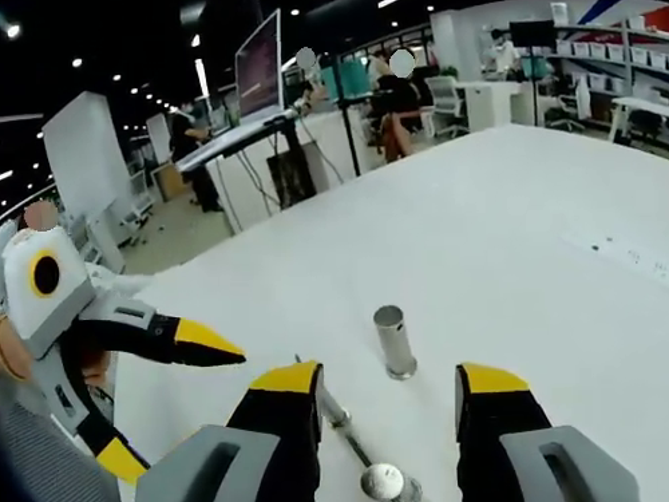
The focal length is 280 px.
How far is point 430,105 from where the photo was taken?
2152 mm

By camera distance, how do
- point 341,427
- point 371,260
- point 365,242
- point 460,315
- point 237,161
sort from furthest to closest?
point 237,161, point 365,242, point 371,260, point 460,315, point 341,427

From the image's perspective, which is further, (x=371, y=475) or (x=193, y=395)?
(x=193, y=395)

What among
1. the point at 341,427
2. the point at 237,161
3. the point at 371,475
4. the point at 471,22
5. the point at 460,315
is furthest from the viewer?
the point at 471,22

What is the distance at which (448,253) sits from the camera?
0.312m

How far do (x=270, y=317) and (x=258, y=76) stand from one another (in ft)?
1.888

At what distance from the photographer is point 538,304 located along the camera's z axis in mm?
208

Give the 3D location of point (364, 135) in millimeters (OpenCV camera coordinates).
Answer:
(228, -937, 2169)

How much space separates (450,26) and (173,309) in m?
5.974

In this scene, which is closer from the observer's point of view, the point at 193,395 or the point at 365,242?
the point at 193,395

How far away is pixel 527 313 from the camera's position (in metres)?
0.205

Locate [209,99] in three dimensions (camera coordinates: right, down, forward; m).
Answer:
(-2.262, -2.542, 4.062)

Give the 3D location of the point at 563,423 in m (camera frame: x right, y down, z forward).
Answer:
(0.148, 0.122, 0.116)

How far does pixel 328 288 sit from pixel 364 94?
1.616 metres

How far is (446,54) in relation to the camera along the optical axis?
413.0 centimetres

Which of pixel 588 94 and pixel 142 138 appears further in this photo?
pixel 142 138

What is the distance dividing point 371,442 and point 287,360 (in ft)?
0.371

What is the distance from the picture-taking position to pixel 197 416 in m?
0.212

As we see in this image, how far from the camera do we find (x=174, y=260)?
2324mm

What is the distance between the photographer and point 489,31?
3.409 meters

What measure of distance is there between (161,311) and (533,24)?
4162 millimetres

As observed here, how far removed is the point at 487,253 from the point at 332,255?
0.648 ft

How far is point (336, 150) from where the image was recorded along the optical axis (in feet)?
6.661
